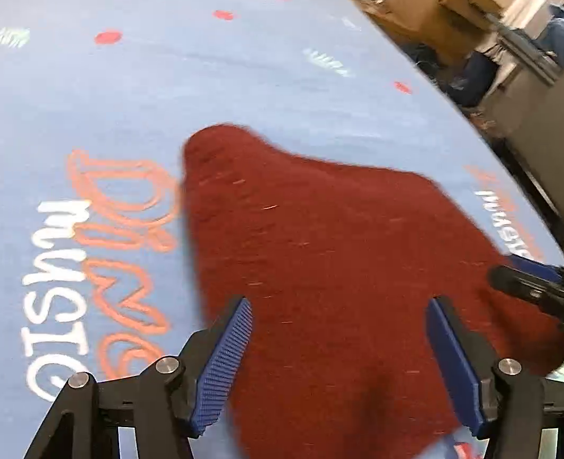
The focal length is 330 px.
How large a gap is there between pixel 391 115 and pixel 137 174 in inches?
17.24

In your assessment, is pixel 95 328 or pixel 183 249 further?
pixel 183 249

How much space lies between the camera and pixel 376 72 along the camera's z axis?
2.071ft

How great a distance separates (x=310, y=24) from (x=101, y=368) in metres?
0.783

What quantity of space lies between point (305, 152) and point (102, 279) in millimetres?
271

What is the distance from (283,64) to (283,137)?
198mm

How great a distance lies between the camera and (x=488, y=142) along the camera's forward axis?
981 mm

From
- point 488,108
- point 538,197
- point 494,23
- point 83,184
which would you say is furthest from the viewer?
point 488,108

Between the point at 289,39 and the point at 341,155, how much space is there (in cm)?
33.4

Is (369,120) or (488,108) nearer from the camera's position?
(369,120)

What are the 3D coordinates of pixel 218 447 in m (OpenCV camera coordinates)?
(-0.048, 0.142, 0.179)

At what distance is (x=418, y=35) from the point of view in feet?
4.631

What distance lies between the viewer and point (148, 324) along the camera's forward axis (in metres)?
0.221

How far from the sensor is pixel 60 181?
258mm

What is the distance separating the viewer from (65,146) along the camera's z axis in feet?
0.917

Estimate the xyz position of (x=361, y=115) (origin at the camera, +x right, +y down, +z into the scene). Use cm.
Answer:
(12.5, -18.3, 49.4)

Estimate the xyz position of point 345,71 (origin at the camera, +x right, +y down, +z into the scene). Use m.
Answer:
(0.114, -0.307, 0.577)

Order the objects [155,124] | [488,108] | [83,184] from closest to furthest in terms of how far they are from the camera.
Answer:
[83,184] → [155,124] → [488,108]

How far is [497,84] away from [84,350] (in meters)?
2.006

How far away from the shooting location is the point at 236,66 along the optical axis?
45.6 centimetres

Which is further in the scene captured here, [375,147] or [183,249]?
[375,147]

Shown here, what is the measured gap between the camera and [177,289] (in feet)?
0.808

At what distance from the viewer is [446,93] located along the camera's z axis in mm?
1542
